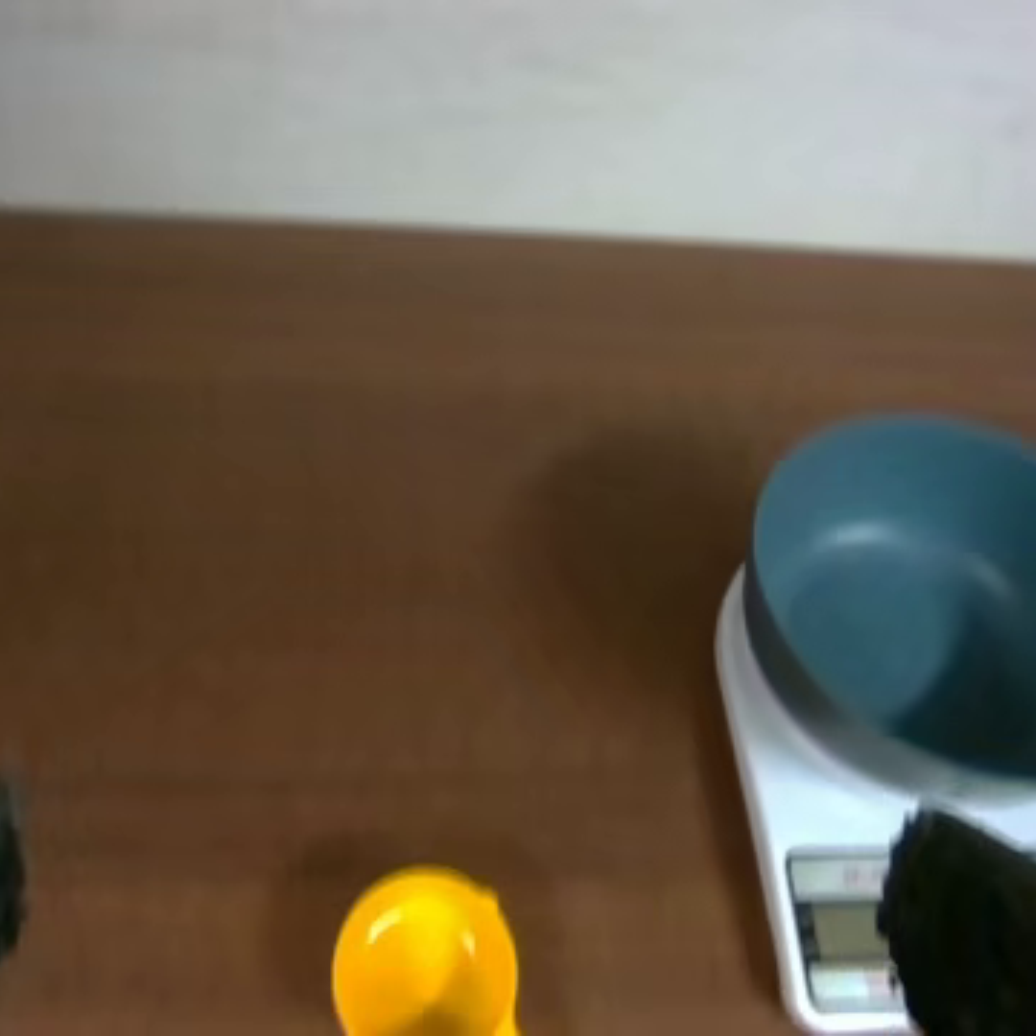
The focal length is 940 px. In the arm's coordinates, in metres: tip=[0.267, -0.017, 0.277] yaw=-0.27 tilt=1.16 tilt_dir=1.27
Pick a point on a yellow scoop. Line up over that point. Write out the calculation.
Yellow scoop: at (427, 965)
Going straight down, the gripper lands: below the picture
Error right in the picture: about 0.004 m
Error up in the picture: about 0.053 m
Picture right, in the arm's axes = (cos(yaw), sin(yaw)) = (cos(-0.27), sin(-0.27)) = (0.964, -0.267)
Picture up, in the arm's axes = (-sin(yaw), cos(yaw)) = (0.267, 0.964)
Move = error right * picture right + error up * picture up = 0.004 * (0.964, -0.267) + 0.053 * (0.267, 0.964) = (0.018, 0.050) m
New position = tip + move = (0.267, -0.017) + (0.018, 0.050) = (0.285, 0.033) m
Distance to move = sqrt(0.018^2 + 0.050^2) = 0.053 m
Lined up before the move (within 0.02 m)? 0.053 >= 0.02, so no
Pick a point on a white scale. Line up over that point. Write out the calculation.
White scale: at (830, 815)
Going straight down, the gripper lands: below the picture
Error right in the picture: about 0.169 m
Error up in the picture: about 0.121 m
Picture right, in the arm's axes = (cos(yaw), sin(yaw)) = (cos(-0.27), sin(-0.27)) = (0.964, -0.267)
Picture up, in the arm's axes = (-sin(yaw), cos(yaw)) = (0.267, 0.964)
Move = error right * picture right + error up * picture up = 0.169 * (0.964, -0.267) + 0.121 * (0.267, 0.964) = (0.195, 0.072) m
New position = tip + move = (0.267, -0.017) + (0.195, 0.072) = (0.462, 0.055) m
Distance to move = sqrt(0.195^2 + 0.072^2) = 0.208 m
Lined up before the move (within 0.02 m)? 0.208 >= 0.02, so no
